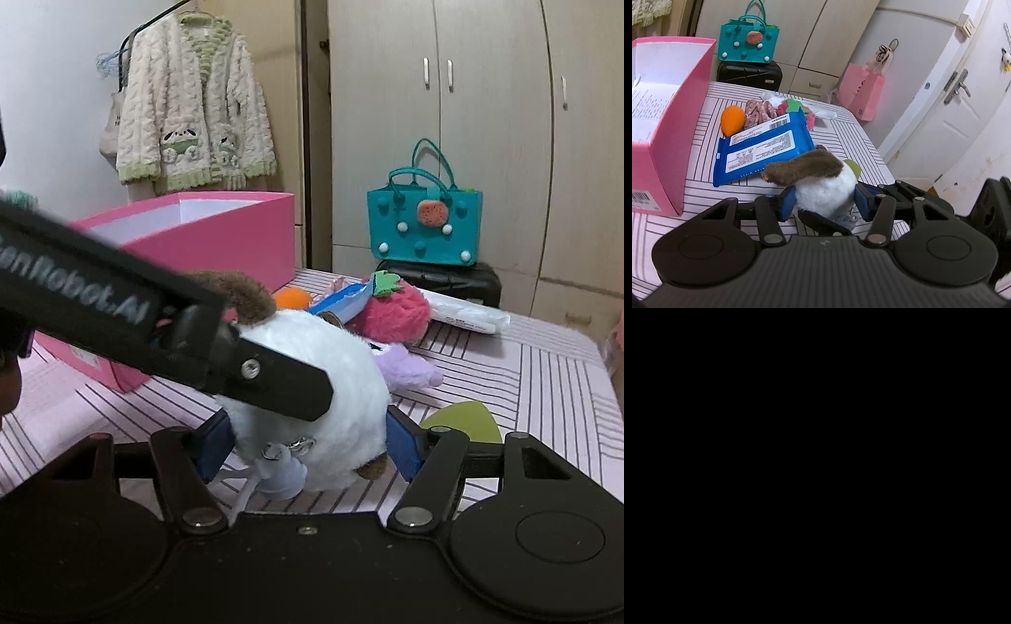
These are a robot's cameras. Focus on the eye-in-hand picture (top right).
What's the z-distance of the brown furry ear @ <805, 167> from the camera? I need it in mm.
It's roughly 137 mm from the lens.
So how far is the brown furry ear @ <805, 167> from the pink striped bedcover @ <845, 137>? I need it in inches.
~10.2 in
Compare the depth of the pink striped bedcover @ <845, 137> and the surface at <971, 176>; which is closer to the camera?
The pink striped bedcover @ <845, 137> is the nearer one.
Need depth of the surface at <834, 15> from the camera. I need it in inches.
Roughly 35.3 in.
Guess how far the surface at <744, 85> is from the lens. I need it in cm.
Looks like 81.4 cm.
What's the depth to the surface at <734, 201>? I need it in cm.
8.9 cm or so.
